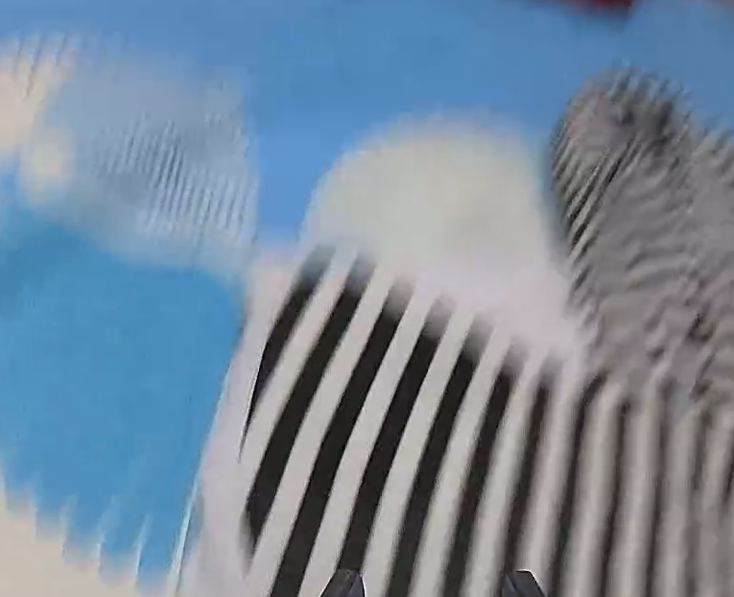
Q: From pixel (x=313, y=65), how far is pixel (x=157, y=346) in metres? Tell me briefly.
A: Straight line: 0.245 m.
Q: How far does the camera sit from pixel (x=529, y=248) in metres? Tell me briefly.
A: Roughly 0.377 m.
Q: I'm wondering how far pixel (x=492, y=177) is from pixel (x=589, y=324). Give it in metres. Tell me briefly.
A: Estimated: 0.133 m.
Q: How far back from pixel (x=41, y=455) is pixel (x=492, y=177) along the optical axis in metres? Tell me briefly.
A: By about 0.177 m.
Q: Can you tell if pixel (x=86, y=168) is closer to the camera than pixel (x=157, y=346)? Return a boolean.
A: False
Q: camera to pixel (x=589, y=324) distance pls
Give it in metres. Tell me briefly.
A: About 0.313 m from the camera.
Q: How far into the scene is pixel (x=313, y=65), counting from the camera in metres? Tell me briefly.
A: Maybe 0.449 m.
